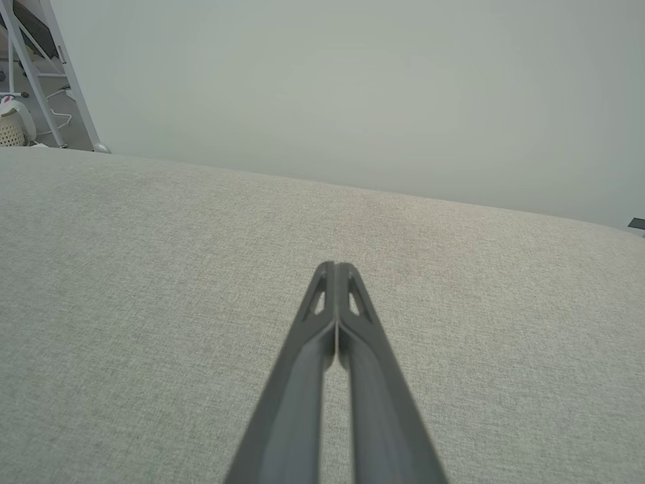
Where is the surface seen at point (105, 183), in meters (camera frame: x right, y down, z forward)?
(-0.256, -0.069, 0.387)

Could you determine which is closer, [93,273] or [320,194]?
[93,273]

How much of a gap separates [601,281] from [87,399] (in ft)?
1.42

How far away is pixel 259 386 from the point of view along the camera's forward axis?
207mm

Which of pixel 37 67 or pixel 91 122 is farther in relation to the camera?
pixel 37 67

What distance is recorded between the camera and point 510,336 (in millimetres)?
252

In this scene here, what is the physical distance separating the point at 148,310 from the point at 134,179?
0.22 meters

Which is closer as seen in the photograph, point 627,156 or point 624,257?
point 624,257

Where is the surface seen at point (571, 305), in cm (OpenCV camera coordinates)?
(21.7, 5.6, 28.3)

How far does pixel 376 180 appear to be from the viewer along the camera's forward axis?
625 mm

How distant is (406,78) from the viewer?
50.7 centimetres

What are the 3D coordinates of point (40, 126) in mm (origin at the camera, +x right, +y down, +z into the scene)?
(-1130, -465, 1291)

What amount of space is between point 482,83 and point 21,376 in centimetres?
60.6

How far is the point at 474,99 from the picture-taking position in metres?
0.50

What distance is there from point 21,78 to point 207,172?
2.24m

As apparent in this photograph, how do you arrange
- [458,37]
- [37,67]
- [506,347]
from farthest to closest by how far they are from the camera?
1. [37,67]
2. [458,37]
3. [506,347]

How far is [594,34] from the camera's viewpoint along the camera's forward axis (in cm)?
41.8

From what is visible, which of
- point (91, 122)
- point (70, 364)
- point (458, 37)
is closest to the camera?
point (70, 364)

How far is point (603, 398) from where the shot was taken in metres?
0.22

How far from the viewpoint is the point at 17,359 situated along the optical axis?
21.3 cm

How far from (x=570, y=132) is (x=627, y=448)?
463 millimetres

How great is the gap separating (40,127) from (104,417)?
5.222 feet

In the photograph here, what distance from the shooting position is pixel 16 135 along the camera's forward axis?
3.801ft
